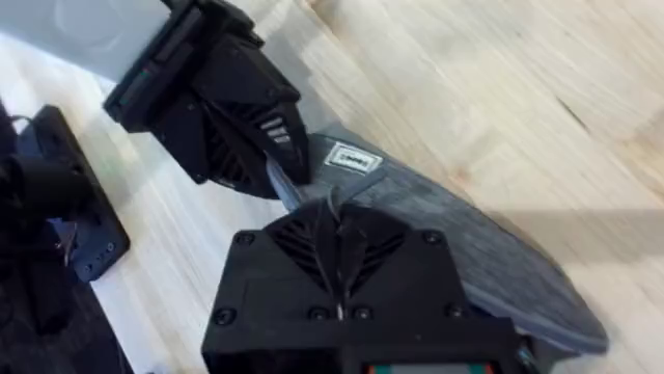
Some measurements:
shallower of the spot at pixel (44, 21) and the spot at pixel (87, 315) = The spot at pixel (44, 21)
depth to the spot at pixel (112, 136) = 405 mm
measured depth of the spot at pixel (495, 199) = 279 mm
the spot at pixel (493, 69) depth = 286 mm
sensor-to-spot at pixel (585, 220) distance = 260 mm
